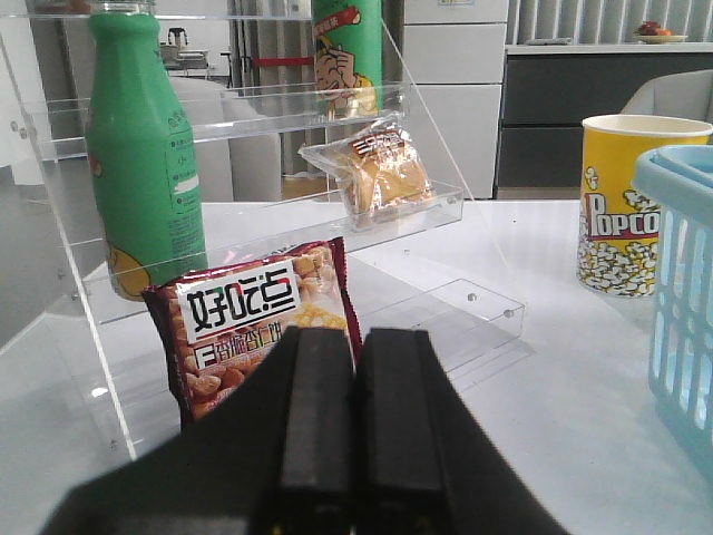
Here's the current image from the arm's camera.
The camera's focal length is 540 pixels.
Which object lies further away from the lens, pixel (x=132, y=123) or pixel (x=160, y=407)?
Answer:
pixel (x=160, y=407)
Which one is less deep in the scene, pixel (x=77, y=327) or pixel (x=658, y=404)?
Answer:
pixel (x=658, y=404)
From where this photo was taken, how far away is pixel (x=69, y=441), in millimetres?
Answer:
390 mm
